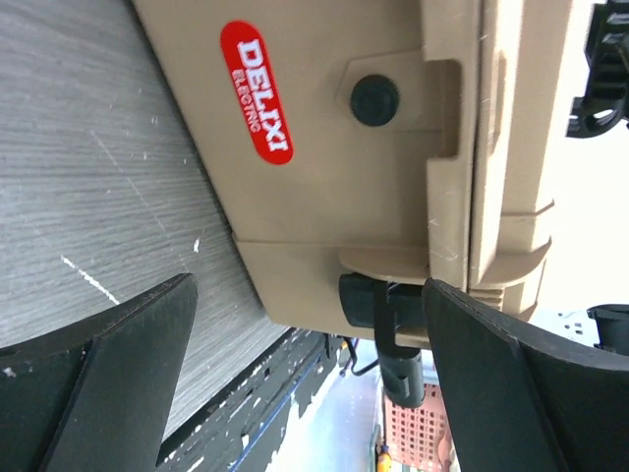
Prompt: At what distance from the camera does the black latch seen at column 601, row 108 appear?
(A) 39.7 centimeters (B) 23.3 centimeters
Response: (B)

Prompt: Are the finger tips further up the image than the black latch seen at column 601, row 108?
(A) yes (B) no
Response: (B)

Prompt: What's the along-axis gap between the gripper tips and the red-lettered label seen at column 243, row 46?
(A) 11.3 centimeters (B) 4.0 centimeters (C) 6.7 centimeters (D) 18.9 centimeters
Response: (A)

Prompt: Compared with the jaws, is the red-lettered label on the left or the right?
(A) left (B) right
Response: (A)

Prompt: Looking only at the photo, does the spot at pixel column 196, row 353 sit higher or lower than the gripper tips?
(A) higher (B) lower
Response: (B)

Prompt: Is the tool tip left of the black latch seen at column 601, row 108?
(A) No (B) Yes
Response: (B)

